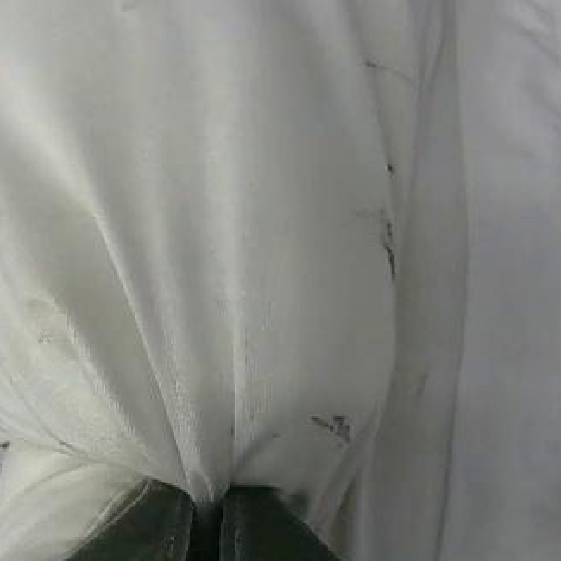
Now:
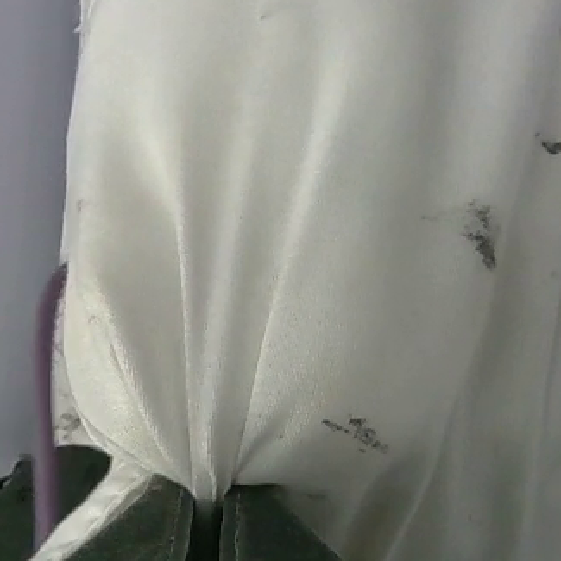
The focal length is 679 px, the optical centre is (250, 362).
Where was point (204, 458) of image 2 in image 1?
moved
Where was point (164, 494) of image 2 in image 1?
on the gripper
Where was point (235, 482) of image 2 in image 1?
on the gripper
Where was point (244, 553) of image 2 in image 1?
on the gripper
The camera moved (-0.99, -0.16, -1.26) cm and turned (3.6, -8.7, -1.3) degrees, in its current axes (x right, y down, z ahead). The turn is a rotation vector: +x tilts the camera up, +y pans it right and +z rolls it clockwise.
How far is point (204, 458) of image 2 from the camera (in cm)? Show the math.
Same point in image 1: it moved, so can't triangulate
Depth ≈ 11.3 cm
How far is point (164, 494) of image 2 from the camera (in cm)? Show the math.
Same point in image 1: it moves with the camera, so can't triangulate
Depth ≈ 10.4 cm
